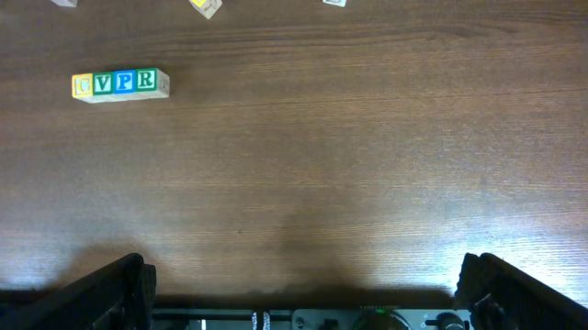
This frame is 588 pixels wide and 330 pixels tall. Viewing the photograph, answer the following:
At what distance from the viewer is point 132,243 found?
1.306ft

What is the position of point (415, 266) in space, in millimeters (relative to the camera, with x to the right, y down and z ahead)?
(148, 122, 353)

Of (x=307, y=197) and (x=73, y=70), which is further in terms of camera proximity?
(x=73, y=70)

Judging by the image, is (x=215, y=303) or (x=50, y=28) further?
(x=50, y=28)

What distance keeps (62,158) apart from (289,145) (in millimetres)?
325

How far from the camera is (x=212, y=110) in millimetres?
397

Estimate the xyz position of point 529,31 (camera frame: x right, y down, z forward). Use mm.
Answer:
(286, -159, 355)

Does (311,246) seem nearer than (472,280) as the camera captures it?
No

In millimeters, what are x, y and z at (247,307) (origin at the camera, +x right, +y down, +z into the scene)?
(-55, 182, 375)

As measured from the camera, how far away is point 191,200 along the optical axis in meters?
0.39

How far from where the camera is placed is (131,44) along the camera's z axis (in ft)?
1.37

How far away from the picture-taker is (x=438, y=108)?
362mm

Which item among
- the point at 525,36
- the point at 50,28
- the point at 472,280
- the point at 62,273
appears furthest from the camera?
the point at 50,28

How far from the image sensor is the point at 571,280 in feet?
1.09

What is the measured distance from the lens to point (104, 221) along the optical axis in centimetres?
40.5

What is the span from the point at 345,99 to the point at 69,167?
394 mm

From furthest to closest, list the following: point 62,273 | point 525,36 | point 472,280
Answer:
point 62,273
point 525,36
point 472,280

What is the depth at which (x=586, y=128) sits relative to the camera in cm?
34.0

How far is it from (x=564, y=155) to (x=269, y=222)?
0.36 metres

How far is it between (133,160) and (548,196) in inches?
20.42

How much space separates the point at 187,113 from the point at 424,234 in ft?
1.11

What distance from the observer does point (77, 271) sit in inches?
15.95

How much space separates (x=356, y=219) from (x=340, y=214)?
0.02 meters
